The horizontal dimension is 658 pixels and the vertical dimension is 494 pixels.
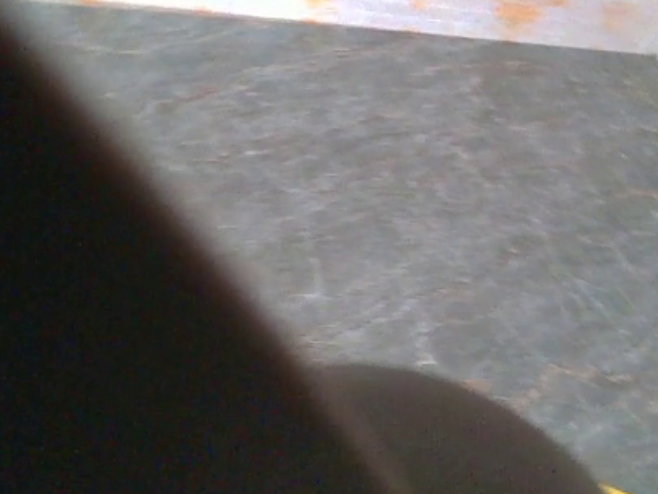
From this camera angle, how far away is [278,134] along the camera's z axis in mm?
368

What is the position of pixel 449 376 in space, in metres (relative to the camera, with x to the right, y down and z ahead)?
(0.057, 0.061, 0.298)

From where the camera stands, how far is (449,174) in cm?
36.8

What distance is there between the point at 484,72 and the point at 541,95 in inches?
1.64

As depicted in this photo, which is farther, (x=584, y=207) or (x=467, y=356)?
(x=584, y=207)

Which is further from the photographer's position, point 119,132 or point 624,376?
point 119,132

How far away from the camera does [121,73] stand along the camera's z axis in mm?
380

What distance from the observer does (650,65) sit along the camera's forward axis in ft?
1.494

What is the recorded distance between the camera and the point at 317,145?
0.367 m

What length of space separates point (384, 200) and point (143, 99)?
0.495ft

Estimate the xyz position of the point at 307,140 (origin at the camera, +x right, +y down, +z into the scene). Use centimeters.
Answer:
(-1.2, -6.2, 36.9)

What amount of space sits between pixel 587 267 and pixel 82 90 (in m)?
0.302

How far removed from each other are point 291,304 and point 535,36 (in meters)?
0.282

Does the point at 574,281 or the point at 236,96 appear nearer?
the point at 574,281

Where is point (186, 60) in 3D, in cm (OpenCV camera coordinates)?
(-8.7, -11.4, 39.2)

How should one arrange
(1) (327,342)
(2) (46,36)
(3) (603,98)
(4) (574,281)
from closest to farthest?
(1) (327,342), (4) (574,281), (2) (46,36), (3) (603,98)

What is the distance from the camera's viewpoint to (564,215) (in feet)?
1.190

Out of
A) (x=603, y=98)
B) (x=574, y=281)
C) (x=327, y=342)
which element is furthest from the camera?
(x=603, y=98)

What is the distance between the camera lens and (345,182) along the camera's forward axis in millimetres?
355

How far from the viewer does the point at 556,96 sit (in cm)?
42.0

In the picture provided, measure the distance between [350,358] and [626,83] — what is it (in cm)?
30.1

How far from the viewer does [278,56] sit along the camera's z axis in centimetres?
40.7

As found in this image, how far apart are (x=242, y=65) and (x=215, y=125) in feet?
0.180
